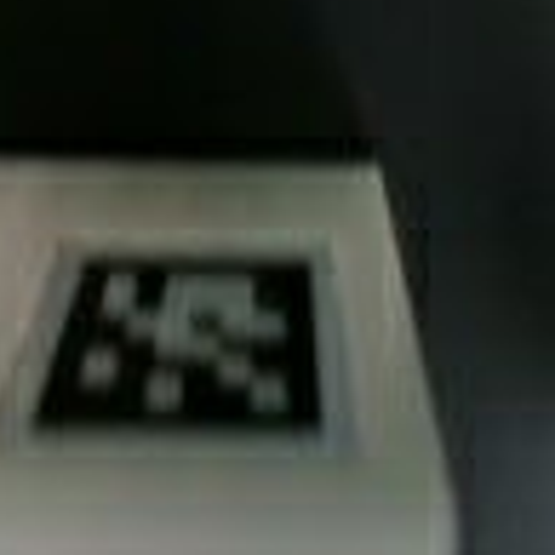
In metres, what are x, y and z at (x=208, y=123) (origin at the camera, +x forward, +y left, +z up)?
(0.096, 0.007, 0.009)

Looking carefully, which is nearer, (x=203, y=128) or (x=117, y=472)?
(x=117, y=472)

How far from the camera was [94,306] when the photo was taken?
2.90 inches

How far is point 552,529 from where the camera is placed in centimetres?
10.5

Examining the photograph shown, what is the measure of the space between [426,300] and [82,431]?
0.049 meters

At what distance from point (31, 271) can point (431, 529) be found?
0.039 m

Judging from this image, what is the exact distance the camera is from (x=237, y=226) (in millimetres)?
86

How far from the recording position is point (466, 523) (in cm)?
10.5

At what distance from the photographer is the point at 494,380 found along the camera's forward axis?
0.102 m

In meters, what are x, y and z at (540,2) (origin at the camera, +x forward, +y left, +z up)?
(0.094, -0.028, 0.016)

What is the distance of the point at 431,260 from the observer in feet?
0.325

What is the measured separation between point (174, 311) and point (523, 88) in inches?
1.70

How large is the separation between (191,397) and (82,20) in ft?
0.126

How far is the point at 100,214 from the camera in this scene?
87mm

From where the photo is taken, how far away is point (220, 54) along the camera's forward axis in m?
0.095

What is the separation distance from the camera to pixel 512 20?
0.310 feet

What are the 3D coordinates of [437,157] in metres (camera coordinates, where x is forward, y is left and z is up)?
(0.097, -0.017, 0.007)

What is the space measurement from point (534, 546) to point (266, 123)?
0.042 metres

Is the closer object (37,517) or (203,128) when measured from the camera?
(37,517)

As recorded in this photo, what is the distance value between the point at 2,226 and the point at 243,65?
26mm
